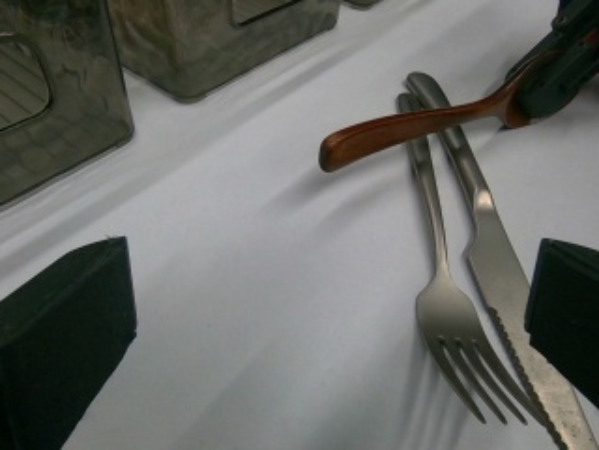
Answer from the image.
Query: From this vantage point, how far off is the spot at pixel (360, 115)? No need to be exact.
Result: 235 millimeters
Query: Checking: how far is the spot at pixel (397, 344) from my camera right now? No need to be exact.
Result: 147 millimeters
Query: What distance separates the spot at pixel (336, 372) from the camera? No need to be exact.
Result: 138 millimeters
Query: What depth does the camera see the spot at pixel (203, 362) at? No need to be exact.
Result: 135 millimeters
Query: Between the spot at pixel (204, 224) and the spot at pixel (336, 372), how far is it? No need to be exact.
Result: 81 millimeters
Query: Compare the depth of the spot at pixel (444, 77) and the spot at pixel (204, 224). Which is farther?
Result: The spot at pixel (444, 77)
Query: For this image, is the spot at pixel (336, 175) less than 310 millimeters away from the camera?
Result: Yes
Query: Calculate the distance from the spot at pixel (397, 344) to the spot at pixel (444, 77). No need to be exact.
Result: 198 millimeters
